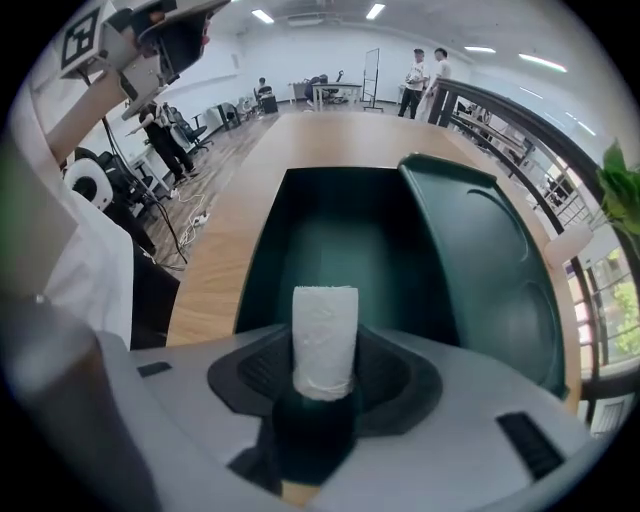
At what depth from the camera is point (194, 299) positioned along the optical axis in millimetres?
135

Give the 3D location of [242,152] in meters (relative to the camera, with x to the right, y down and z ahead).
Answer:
(-1.200, -1.455, 1.845)

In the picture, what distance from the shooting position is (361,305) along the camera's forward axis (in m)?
0.140

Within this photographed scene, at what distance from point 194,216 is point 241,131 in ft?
8.408

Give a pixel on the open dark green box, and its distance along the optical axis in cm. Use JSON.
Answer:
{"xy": [340, 245], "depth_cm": 17.4}

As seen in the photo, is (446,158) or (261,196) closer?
(261,196)

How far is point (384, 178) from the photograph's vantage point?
148mm

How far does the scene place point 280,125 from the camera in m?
0.397

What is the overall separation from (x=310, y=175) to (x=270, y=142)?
0.281 m

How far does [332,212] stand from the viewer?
0.632 feet

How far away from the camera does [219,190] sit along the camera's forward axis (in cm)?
136.4

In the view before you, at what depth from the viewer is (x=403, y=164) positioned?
129 millimetres

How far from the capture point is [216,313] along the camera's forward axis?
5.09 inches

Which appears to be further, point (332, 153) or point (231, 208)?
point (332, 153)

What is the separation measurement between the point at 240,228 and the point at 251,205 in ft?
0.141

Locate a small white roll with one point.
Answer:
(325, 339)

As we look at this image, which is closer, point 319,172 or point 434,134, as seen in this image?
point 319,172

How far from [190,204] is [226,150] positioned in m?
1.329

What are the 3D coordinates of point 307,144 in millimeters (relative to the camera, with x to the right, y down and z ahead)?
(-36, -242, 301)
